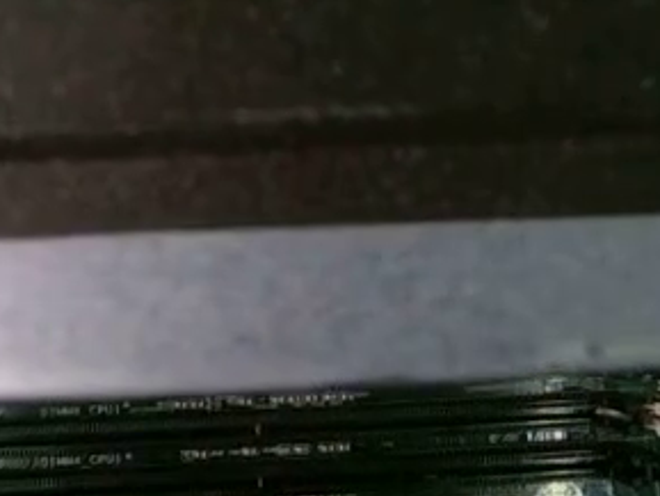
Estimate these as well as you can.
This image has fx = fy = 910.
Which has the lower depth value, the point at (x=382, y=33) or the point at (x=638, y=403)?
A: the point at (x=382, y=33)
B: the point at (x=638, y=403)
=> A
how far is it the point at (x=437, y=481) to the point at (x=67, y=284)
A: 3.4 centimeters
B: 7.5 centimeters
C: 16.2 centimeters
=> C
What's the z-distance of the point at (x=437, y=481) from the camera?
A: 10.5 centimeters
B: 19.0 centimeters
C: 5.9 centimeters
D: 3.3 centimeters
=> B
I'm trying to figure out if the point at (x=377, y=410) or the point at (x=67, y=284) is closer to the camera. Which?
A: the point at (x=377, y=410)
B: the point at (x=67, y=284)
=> B
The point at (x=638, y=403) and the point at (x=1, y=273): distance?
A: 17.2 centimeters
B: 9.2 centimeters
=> A
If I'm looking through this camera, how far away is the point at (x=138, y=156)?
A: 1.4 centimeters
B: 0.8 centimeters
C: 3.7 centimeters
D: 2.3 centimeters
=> C
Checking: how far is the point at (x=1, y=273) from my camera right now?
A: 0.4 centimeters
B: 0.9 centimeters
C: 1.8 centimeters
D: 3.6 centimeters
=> D
